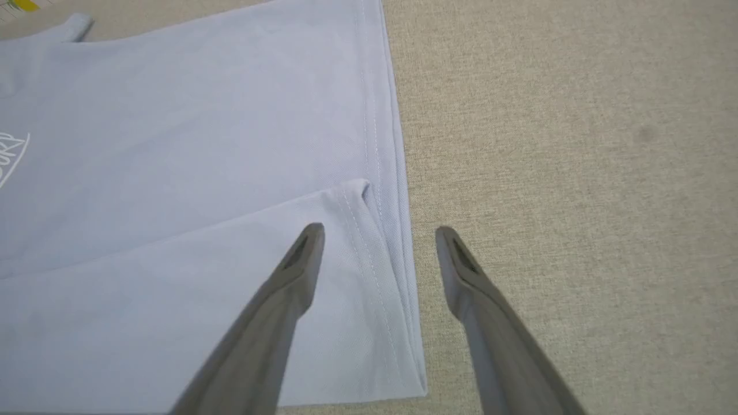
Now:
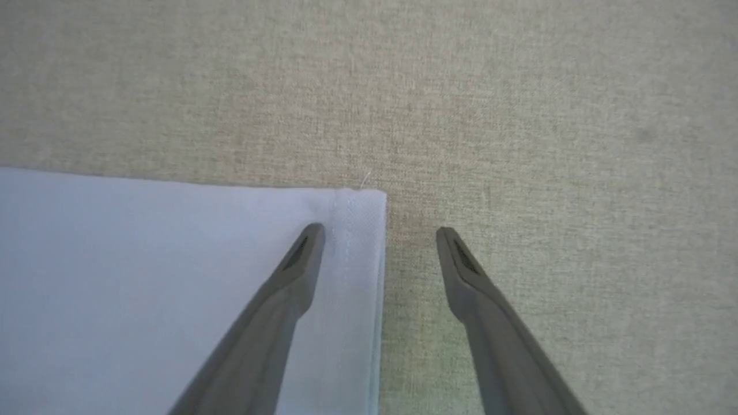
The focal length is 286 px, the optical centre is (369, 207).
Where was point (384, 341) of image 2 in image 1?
[390, 42]
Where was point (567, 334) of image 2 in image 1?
[492, 21]
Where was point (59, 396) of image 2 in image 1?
[212, 108]
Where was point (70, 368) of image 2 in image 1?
[220, 92]
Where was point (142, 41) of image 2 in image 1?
out of view
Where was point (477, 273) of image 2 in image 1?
on the gripper
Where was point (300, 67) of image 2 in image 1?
out of view
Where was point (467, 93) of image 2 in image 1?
out of view
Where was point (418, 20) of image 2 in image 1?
out of view
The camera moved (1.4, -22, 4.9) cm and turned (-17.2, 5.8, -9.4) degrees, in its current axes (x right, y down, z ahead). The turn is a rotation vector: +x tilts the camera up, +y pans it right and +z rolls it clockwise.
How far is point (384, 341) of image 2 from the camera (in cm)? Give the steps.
In image 1: (390, 42)
Lens distortion: small
Without the rotation = (390, 42) rotated by (17.2, -5.8, 9.4) degrees = (405, -94)
Shift in y = -94 - 341 = -435 px
Pixels from centre = -94 - 207 = -301 px
Depth = (focal length * move down - pixels from centre * move ahead) / shift = (286 * (-22) - (-301) * 4.9) / (-435) = (-6292 - (-1474.9)) / (-435) = -4817.1 / (-435) = 11.1 cm
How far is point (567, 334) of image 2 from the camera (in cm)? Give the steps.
In image 1: (492, 21)
Lens distortion: small
Without the rotation = (492, 21) rotated by (17.2, -5.8, 9.4) degrees = (530, -91)
Shift in y = -91 - 334 = -425 px
Pixels from centre = -91 - 207 = -298 px
Depth = (focal length * move down - pixels from centre * move ahead) / shift = (286 * (-22) - (-298) * 4.9) / (-425) = (-6292 - (-1460.2)) / (-425) = -4831.8 / (-425) = 11.4 cm
